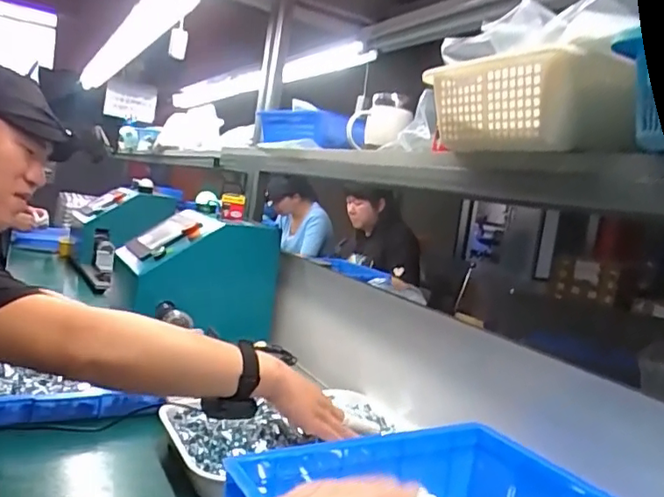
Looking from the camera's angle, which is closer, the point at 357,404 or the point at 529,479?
the point at 529,479

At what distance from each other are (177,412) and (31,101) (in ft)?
1.722

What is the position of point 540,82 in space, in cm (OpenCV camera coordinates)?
(19.5, -15.5, 53.3)

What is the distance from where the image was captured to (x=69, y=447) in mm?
766

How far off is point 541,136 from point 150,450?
64.8 centimetres

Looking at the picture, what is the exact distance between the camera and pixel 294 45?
5.455 feet

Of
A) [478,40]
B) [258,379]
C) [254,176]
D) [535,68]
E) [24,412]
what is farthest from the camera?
[254,176]

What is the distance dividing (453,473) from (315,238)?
219.3 centimetres

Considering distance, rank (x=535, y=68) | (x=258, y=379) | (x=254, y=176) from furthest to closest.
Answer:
1. (x=254, y=176)
2. (x=258, y=379)
3. (x=535, y=68)

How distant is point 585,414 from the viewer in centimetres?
64.0

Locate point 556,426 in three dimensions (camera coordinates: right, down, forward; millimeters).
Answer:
(265, 210, 673)

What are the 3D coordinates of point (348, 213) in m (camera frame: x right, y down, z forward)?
(0.072, -0.153, 2.519)

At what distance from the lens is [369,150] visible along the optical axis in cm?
89.3

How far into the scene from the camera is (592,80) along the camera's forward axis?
1.681ft

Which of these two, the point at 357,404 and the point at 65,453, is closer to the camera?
the point at 65,453

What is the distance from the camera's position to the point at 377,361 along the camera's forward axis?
0.962 metres

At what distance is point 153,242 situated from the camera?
1280 millimetres

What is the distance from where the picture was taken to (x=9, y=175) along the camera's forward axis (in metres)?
0.822

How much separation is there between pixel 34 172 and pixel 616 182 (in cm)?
79.1

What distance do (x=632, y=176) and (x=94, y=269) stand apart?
1566 mm

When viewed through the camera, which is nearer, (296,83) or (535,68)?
(535,68)

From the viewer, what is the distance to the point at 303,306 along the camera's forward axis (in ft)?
3.932

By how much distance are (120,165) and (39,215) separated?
493 millimetres
